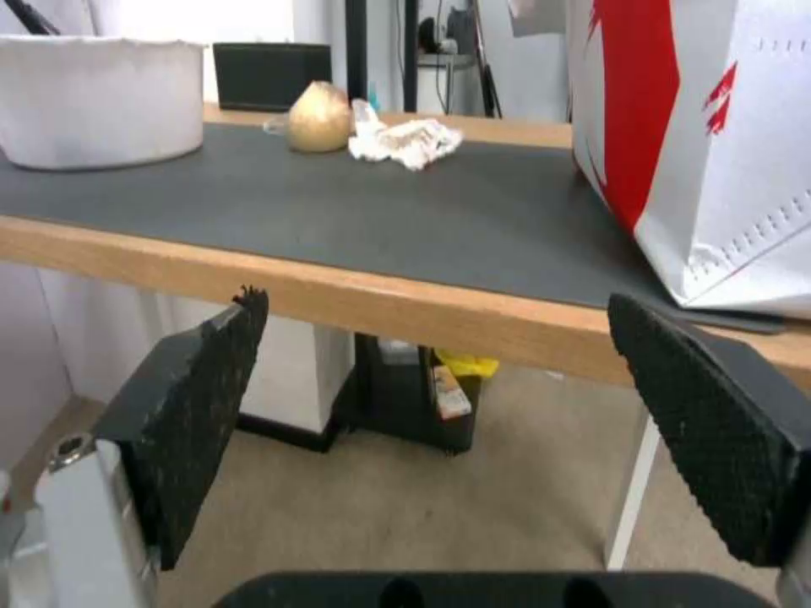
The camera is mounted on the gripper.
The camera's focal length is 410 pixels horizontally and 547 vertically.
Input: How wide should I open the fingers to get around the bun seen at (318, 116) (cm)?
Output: Looks like 7.5 centimetres.
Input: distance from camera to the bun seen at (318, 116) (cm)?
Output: Estimated at 49.7 centimetres.
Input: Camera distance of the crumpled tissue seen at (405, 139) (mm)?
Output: It's roughly 485 millimetres from the lens.
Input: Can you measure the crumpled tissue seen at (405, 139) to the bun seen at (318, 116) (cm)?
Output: 10.9 centimetres
